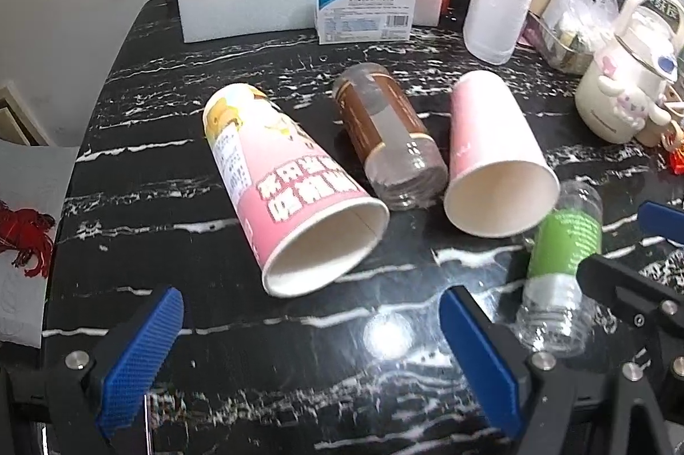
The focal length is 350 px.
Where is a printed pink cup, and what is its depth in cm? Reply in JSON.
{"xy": [295, 185], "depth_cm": 19.7}
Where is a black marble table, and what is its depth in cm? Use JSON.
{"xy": [261, 391], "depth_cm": 20.5}
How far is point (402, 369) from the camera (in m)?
0.211
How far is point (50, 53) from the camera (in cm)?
59.1
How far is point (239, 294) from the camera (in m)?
0.245
